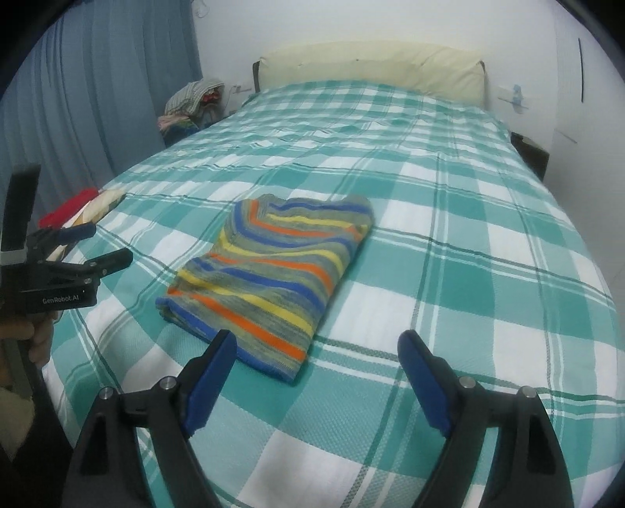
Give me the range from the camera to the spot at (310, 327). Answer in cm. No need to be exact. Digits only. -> 20
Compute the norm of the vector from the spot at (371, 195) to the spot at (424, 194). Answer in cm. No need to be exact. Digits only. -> 9
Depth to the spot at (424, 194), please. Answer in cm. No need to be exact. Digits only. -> 35
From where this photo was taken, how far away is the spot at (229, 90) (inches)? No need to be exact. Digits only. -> 66
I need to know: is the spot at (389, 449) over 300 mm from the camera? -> Nope
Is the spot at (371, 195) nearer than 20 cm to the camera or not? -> Nope
